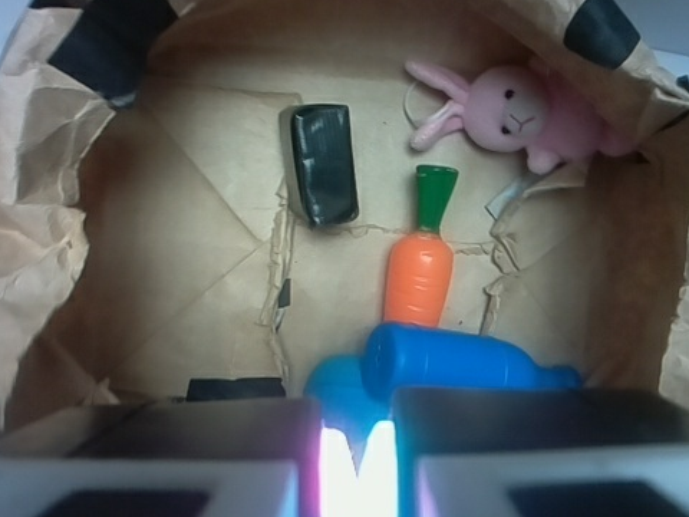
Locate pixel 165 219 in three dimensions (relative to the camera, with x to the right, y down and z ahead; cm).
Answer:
(-8.7, -1.9, 22.8)

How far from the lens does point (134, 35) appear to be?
0.135 meters

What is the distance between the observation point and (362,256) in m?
0.239

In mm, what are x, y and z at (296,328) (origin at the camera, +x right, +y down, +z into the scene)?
(-24, 35, 238)

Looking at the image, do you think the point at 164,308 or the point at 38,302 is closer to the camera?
the point at 38,302

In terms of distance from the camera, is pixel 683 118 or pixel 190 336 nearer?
pixel 683 118

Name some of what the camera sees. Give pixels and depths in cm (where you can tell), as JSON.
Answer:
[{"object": "carrot", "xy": [414, 270], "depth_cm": 22.3}, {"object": "brown paper bin", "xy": [17, 171], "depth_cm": 12.2}, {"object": "blue bottle", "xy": [454, 359]}, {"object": "pink bunny", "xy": [514, 111], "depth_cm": 21.4}, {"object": "black box", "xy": [323, 165], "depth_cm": 20.9}]

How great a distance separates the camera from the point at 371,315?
9.50 inches

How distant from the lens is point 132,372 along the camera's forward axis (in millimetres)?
230

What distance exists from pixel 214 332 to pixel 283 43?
0.470 feet

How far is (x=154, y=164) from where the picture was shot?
0.741ft

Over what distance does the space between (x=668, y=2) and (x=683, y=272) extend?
132 mm

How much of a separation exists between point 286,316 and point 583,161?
0.528 ft

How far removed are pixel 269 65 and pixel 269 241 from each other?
0.279 feet

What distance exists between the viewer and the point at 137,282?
0.229 meters

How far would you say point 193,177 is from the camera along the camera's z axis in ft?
0.749

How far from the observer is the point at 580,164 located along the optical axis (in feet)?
0.726
